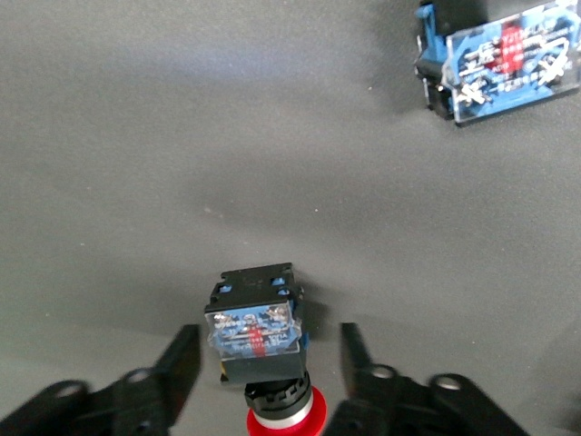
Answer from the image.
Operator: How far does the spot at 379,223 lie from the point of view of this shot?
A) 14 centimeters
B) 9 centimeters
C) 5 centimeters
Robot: A) 14 centimeters
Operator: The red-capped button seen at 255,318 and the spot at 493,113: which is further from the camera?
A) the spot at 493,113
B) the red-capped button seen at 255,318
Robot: B) the red-capped button seen at 255,318
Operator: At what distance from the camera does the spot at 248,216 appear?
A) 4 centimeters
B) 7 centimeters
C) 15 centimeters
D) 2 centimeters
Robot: C) 15 centimeters
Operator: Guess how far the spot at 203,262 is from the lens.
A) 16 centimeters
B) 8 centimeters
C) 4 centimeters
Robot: A) 16 centimeters
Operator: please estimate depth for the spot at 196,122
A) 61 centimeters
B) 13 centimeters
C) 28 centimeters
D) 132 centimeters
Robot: B) 13 centimeters
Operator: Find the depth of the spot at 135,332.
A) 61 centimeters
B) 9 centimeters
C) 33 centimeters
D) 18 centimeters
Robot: D) 18 centimeters
